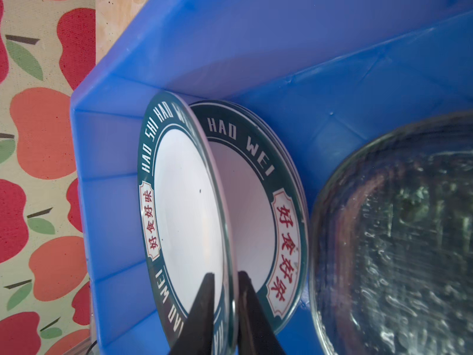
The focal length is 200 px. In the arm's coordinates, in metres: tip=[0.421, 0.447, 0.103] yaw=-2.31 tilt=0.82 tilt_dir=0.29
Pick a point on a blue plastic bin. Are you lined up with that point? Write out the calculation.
Blue plastic bin: at (255, 53)
Where the gripper would land if lowered vertically: (269, 250)
Offset right in the picture ≈ 0.000 m
Offset up in the picture ≈ 0.107 m
Picture right, in the arm's axes = (cos(yaw), sin(yaw)) = (cos(-2.31), sin(-2.31)) = (-0.674, -0.739)
Picture up, in the arm's axes = (-sin(yaw), cos(yaw)) = (0.739, -0.674)
Move = offset right × picture right + offset up × picture up = 0.000 × (-0.674, -0.739) + 0.107 × (0.739, -0.674) = (0.079, -0.072) m
New position = tip + move = (0.421, 0.447) + (0.079, -0.072) = (0.500, 0.375) m
Distance to move = √(0.079² + (-0.072)²) = 0.107 m
Lined up (within 0.02 m)? 0.107 ≥ 0.02, so no
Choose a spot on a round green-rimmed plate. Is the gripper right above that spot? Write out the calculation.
Round green-rimmed plate: at (265, 200)
Where the gripper would land if lowered vertically: (269, 250)
Offset right in the picture ≈ -0.003 m
Offset up in the picture ≈ 0.030 m
Picture right, in the arm's axes = (cos(yaw), sin(yaw)) = (cos(-2.31), sin(-2.31)) = (-0.674, -0.739)
Picture up, in the arm's axes = (-sin(yaw), cos(yaw)) = (0.739, -0.674)
Move = offset right × picture right + offset up × picture up = -0.003 × (-0.674, -0.739) + 0.030 × (0.739, -0.674) = (0.024, -0.018) m
New position = tip + move = (0.421, 0.447) + (0.024, -0.018) = (0.445, 0.429) m
Distance to move = √(0.024² + (-0.018)²) = 0.030 m
Lined up (within 0.02 m)? 0.030 ≥ 0.02, so no
